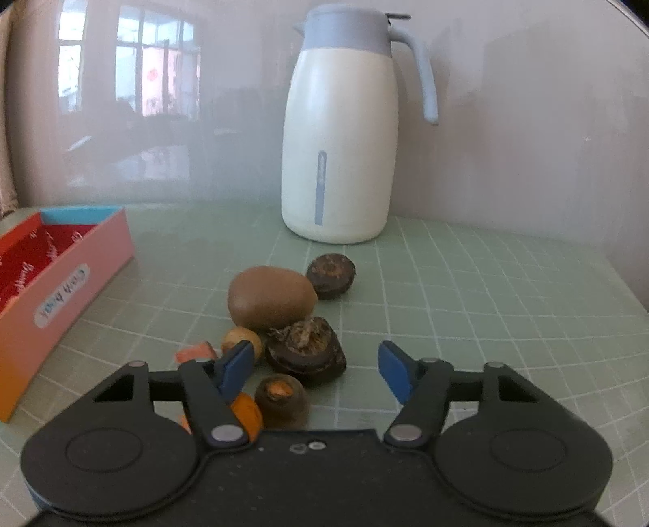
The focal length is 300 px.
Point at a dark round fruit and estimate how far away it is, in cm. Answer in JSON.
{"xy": [331, 273], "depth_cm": 24.1}
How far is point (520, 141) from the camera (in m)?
0.341
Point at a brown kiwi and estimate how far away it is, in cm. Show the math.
Location: (271, 302)
Endpoints: (228, 309), (311, 283)
Size in pixels = sqrt((311 - 228)^2 + (309 - 283)^2) = 87 px
True size ≈ 5.8 cm
Distance from the camera = focal length * true size / size in pixels = 300 * 5.8 / 87 = 20.0 cm
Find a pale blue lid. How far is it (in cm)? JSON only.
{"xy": [346, 28], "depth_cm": 21.8}
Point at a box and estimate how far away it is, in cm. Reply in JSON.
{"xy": [61, 283], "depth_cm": 17.5}
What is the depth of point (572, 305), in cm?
25.1
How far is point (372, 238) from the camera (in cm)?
34.0
